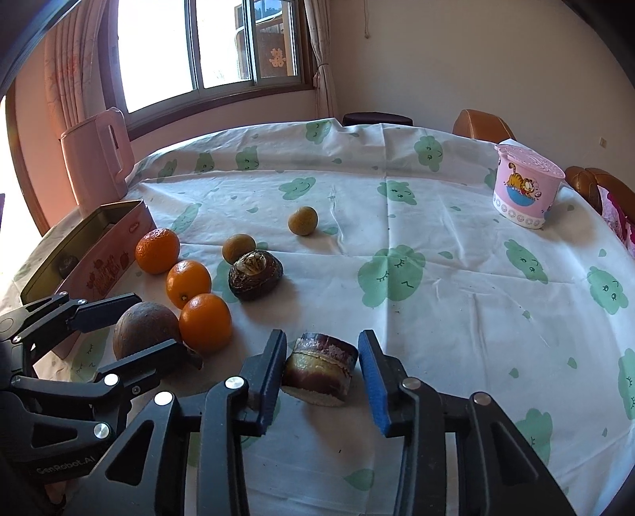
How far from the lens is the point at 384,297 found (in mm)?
159

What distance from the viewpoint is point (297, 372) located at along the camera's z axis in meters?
0.098

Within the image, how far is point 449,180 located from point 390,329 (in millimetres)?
270

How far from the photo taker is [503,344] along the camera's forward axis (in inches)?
4.87

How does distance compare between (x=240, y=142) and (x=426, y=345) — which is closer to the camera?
(x=426, y=345)

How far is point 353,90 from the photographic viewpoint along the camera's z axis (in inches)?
74.51

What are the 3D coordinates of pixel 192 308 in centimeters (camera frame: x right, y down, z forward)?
(-7.5, 2.0, 12.8)

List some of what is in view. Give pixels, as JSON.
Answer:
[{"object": "round bench", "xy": [378, 119]}]

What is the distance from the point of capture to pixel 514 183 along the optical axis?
20.2 centimetres

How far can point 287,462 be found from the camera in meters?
0.091

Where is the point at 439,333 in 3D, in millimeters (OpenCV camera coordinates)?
(75, 38, 137)

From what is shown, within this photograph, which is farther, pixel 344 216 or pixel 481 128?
pixel 481 128

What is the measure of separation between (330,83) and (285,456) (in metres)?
2.476

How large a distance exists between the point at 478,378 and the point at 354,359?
0.262ft

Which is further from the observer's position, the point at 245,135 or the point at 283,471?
the point at 245,135

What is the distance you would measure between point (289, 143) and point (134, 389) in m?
0.374

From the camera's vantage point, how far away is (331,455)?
9.3 cm

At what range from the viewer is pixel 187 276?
0.148 meters
